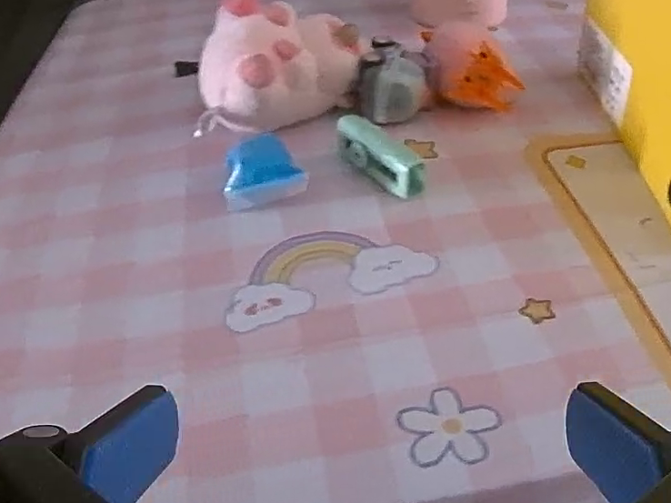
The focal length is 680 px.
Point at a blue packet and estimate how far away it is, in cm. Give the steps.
Location: (265, 171)
Endpoints: (224, 184), (292, 157)
Size in the image = sqrt((292 - 224)^2 + (184 - 157)^2) = 73 px
True size ≈ 4.0 cm
Depth = focal length * true size / size in the image = 680 * 4.0 / 73 = 37.3 cm
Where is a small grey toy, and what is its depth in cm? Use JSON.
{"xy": [393, 89], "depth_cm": 41.4}
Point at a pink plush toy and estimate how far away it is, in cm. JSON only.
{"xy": [273, 66], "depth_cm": 38.4}
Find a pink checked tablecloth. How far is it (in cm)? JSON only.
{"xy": [209, 321], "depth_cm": 30.6}
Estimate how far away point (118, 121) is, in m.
0.451
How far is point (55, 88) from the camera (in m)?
0.499
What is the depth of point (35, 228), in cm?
36.1
